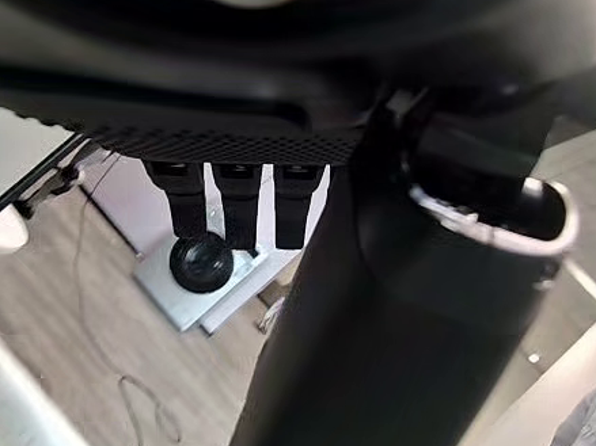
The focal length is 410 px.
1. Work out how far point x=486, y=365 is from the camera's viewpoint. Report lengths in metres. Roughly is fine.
About 0.06 metres
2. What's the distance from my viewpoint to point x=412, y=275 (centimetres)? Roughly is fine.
About 6 centimetres
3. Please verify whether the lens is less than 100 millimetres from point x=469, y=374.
Yes
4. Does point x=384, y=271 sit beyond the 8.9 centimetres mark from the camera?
No
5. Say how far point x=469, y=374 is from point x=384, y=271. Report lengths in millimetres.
About 22 millimetres
